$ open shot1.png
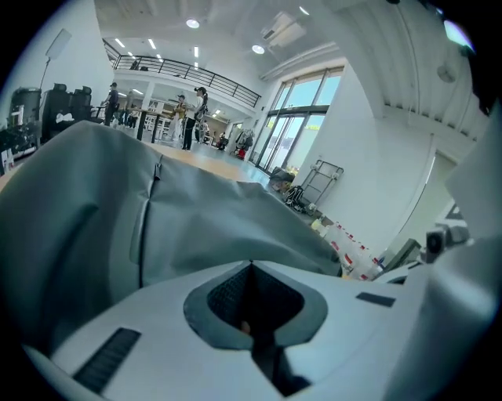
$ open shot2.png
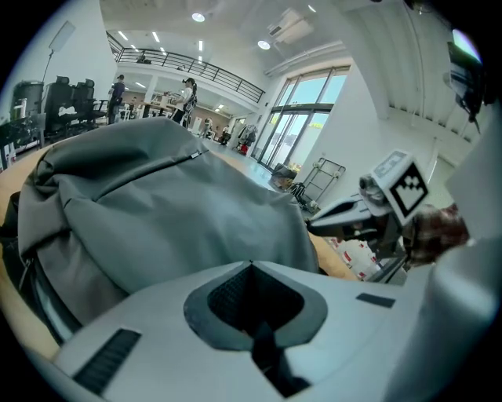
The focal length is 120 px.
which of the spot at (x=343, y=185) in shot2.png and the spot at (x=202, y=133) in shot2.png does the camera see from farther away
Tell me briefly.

It would be the spot at (x=202, y=133) in shot2.png.

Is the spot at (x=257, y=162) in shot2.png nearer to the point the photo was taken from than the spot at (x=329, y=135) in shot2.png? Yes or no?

No

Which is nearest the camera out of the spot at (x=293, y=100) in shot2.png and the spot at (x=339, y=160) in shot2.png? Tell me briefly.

The spot at (x=339, y=160) in shot2.png is in front.

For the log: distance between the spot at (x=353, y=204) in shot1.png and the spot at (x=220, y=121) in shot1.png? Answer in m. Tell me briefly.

Around 7.77 meters, point to point.

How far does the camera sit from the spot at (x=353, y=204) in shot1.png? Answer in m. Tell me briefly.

Its depth is about 1.68 meters.

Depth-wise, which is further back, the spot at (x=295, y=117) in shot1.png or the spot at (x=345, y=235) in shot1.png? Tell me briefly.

The spot at (x=295, y=117) in shot1.png sits farther back.

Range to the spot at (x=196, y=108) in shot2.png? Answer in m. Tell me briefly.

6.20 meters from the camera.

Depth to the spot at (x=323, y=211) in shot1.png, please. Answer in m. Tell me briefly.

2.14 meters, roughly.

